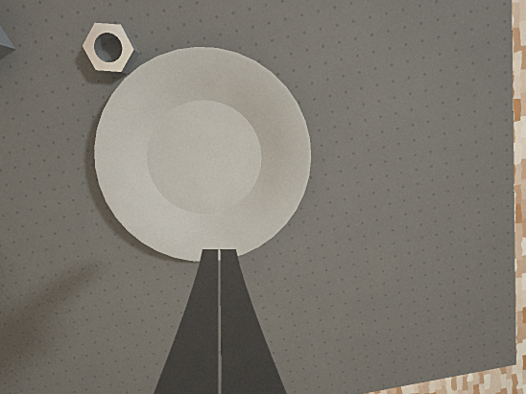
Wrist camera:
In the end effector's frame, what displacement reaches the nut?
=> left 8.9 centimetres; up 10.5 centimetres; forward 13.2 centimetres
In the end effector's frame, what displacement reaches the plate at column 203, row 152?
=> left 1.3 centimetres; up 2.3 centimetres; forward 13.5 centimetres
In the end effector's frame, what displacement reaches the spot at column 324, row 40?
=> right 8.3 centimetres; up 10.9 centimetres; forward 14.1 centimetres
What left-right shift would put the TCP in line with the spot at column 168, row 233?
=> left 4.2 centimetres
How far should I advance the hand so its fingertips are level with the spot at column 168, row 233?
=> 12.3 centimetres
